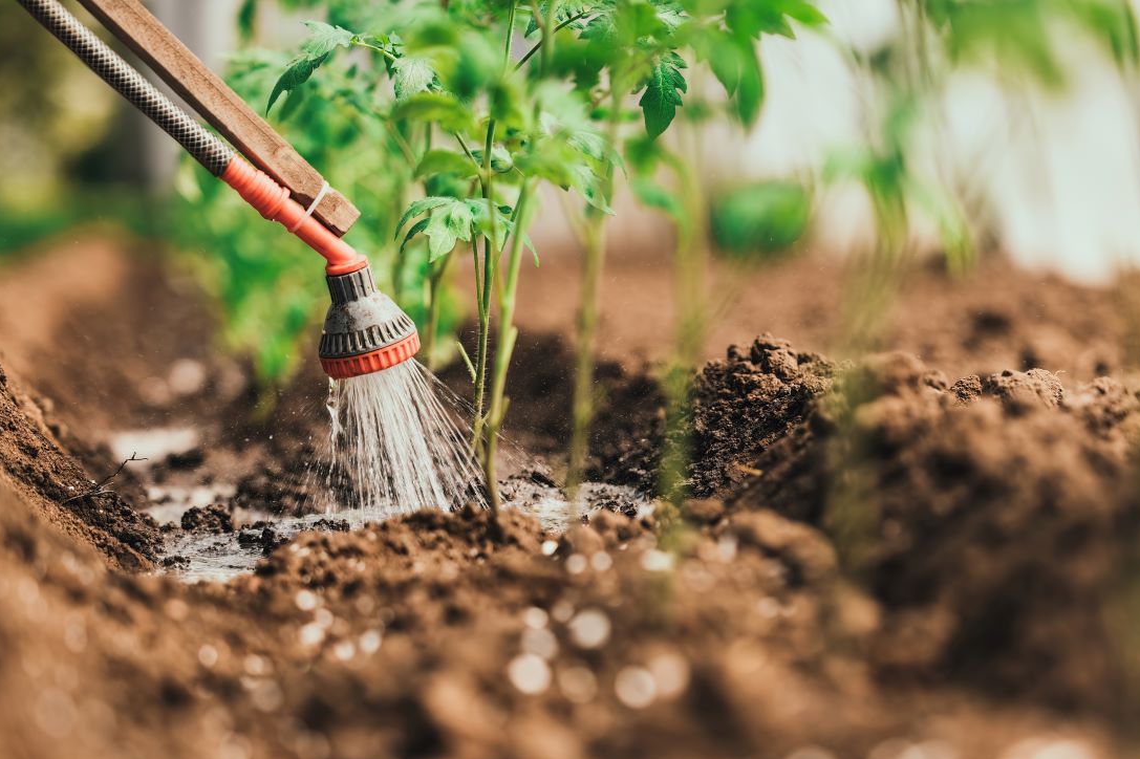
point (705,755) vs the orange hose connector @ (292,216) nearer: Point (705,755).
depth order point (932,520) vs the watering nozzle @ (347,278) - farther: The watering nozzle @ (347,278).
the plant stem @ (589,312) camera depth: 73.4 cm.
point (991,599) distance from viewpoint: 60.4 cm.
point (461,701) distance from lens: 59.5 cm.
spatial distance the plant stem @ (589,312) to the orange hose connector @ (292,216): 20.4 cm.
